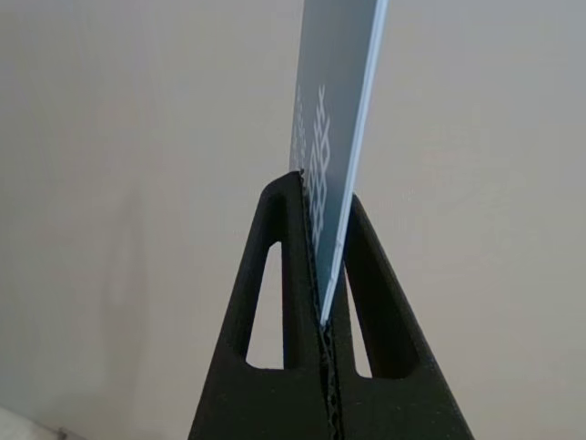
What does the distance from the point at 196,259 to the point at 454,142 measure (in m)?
0.241

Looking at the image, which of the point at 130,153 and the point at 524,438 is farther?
the point at 524,438

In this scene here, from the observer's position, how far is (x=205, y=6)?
0.348 m

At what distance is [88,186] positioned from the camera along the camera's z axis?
47.5 centimetres

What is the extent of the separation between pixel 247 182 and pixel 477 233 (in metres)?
0.163

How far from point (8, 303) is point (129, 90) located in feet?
1.204

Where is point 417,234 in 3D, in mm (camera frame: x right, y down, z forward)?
(84, 10, 412)

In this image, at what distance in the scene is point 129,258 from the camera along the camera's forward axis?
1.710 feet

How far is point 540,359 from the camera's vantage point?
45.4 cm

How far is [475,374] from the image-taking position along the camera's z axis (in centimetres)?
48.8

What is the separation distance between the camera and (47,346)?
2.193ft

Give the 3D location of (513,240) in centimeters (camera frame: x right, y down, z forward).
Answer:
(14.3, 1.4, 39.2)

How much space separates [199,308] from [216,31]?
27.6 centimetres

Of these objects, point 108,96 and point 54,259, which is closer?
point 108,96

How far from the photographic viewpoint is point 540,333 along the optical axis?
0.437 meters

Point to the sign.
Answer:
(343, 77)

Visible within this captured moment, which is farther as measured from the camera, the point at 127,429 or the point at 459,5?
the point at 127,429

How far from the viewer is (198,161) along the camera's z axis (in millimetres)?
425
